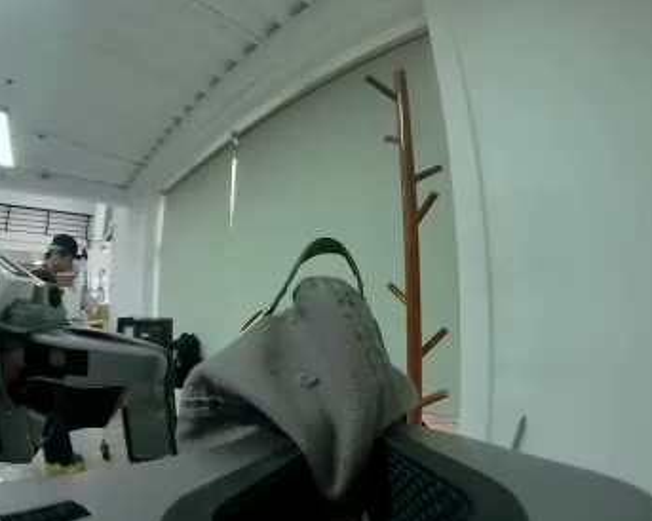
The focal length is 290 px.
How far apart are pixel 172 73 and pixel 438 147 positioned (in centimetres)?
225.5

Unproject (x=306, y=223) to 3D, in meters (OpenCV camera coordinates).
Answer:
(-0.112, -0.215, 1.668)

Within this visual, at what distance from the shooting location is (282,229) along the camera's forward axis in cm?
180.6

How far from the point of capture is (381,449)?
0.08 m

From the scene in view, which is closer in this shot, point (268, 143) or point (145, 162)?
point (268, 143)

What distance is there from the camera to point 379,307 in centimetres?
129.0

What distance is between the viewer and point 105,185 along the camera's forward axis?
358.9 cm

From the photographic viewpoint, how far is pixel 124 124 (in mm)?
2558

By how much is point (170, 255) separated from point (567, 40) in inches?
137.82

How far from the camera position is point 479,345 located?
0.81 metres

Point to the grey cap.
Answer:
[316, 379]

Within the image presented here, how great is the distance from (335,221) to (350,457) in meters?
1.47

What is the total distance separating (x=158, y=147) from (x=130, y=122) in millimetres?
524

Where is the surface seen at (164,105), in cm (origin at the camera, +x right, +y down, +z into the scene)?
(-155.5, -145.6, 241.4)

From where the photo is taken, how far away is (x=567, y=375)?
61.4 cm

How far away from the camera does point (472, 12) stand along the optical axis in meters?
0.90

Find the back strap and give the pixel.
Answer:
(310, 251)

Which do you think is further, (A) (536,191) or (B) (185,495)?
(A) (536,191)

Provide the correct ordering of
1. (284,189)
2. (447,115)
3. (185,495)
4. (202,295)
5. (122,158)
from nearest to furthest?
(185,495), (447,115), (284,189), (202,295), (122,158)
